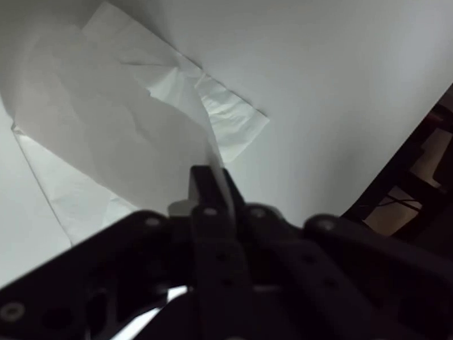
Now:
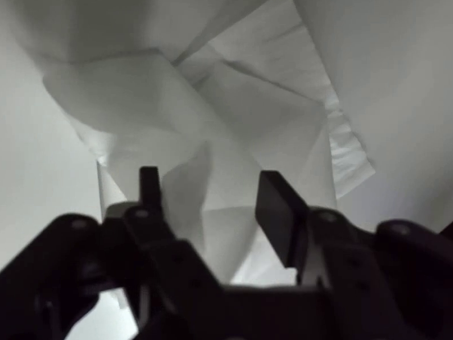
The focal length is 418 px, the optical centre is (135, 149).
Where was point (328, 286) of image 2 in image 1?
on the gripper
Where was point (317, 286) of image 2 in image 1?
on the gripper
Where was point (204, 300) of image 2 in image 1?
on the gripper
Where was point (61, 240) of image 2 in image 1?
on the gripper
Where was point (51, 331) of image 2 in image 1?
on the gripper
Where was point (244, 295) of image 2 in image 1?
on the gripper
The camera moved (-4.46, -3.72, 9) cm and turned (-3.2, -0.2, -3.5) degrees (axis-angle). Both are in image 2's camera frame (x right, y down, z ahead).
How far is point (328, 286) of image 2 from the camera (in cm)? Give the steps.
Match in image 1: it moves with the camera, so can't triangulate
Depth by eye ≈ 9.0 cm
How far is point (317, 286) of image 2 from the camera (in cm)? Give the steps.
Match in image 1: it moves with the camera, so can't triangulate
Depth by eye ≈ 9.9 cm
